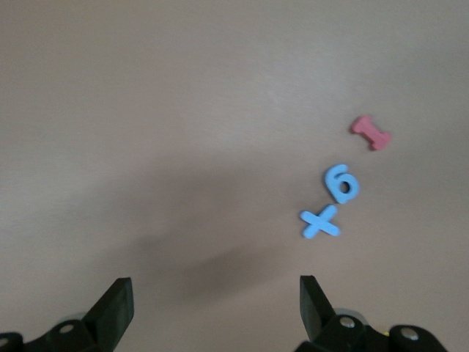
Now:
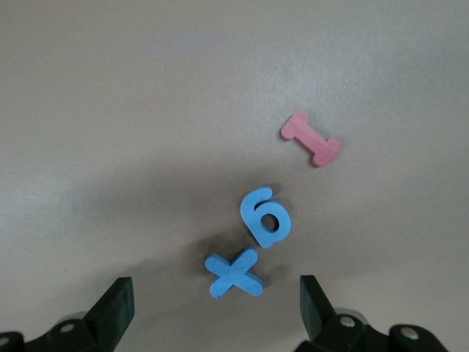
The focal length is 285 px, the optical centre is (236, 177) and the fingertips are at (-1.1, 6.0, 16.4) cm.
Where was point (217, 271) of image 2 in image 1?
[309, 220]
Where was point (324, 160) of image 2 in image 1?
[380, 146]
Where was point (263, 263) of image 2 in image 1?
[340, 214]
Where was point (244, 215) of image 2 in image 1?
[327, 182]
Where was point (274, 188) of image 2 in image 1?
[348, 165]
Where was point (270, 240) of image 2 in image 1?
[344, 199]
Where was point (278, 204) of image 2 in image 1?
[350, 175]
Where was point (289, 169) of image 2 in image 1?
[356, 152]
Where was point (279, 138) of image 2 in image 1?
[349, 132]
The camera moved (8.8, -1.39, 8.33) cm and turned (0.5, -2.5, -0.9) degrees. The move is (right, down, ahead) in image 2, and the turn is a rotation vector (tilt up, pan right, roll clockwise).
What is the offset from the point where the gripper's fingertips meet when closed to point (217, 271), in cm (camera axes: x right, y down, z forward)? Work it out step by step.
Same point in image 1: (309, 220)
Lens distortion: small
Without the rotation = (309, 220) rotated by (-0.5, 2.5, 0.9) degrees = (322, 224)
Parallax in x = 322 - 217 = 105 px
Pixels from centre = 322 - 236 = 86 px
Depth = (focal length * move right - pixels from centre * move ahead) / parallax = (285 * 8.8 - 86 * 8.33) / 105 = (2508 - 716.38) / 105 = 1791.62 / 105 = 17.1 cm
Right of the camera = (x - centre x) * depth / focal length = (217 - 236) * 17.1 / 285 = -1.1 cm
Down from the camera = (y - centre y) * depth / focal length = (271 - 177) * 17.1 / 285 = 5.6 cm
From the fingertips = (right, down, depth) - fingertips = (-1.1, 5.6, 17.1) - (-1.1, 6.0, 16.4) = (0.0, -0.4, 0.7) cm
Between the fingers? maybe
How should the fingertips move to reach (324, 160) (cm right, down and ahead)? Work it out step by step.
Same point in image 1: (380, 146)
Lens distortion: small
Without the rotation = (380, 146) rotated by (-0.5, 2.5, 0.9) degrees = (396, 150)
Parallax in x = 396 - 324 = 72 px
Pixels from centre = 396 - 236 = 160 px
Depth = (focal length * move right - pixels from centre * move ahead) / parallax = (285 * 8.8 - 160 * 8.33) / 72 = (2508 - 1332.8) / 72 = 1175.2 / 72 = 16.3 cm
Right of the camera = (x - centre x) * depth / focal length = (324 - 236) * 16.3 / 285 = 5.0 cm
Down from the camera = (y - centre y) * depth / focal length = (160 - 177) * 16.3 / 285 = -1.0 cm
From the fingertips = (right, down, depth) - fingertips = (5.0, -1.0, 16.3) - (-1.1, 6.0, 16.4) = (6.1, -7.0, -0.1) cm
Between the fingers? no
